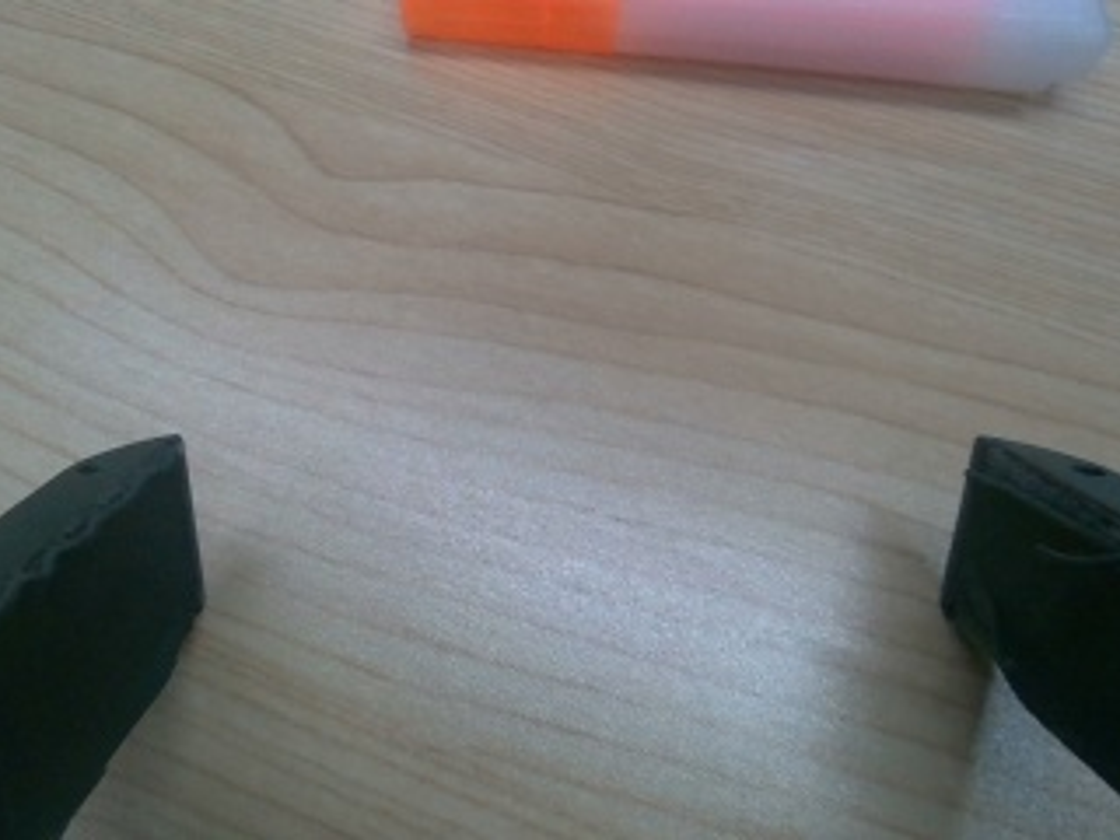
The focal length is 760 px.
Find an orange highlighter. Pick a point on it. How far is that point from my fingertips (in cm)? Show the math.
Where the fingertips would meet: at (562, 463), depth ≈ 11.2 cm
Orange highlighter: at (1002, 43), depth ≈ 12.7 cm
Forward = object depth - fingertip depth = 12.7 - 11.2 = 1.5 cm
Right of the fingertips ≈ 7.5 cm
Down from the fingertips ≈ -7.0 cm
Distance = √(forward² + right² + down²) = √(1.5² + 7.5² + (-7.0)²) = 10.4 cm
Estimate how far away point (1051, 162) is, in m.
0.13
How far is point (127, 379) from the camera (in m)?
0.11
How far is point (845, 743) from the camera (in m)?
0.09
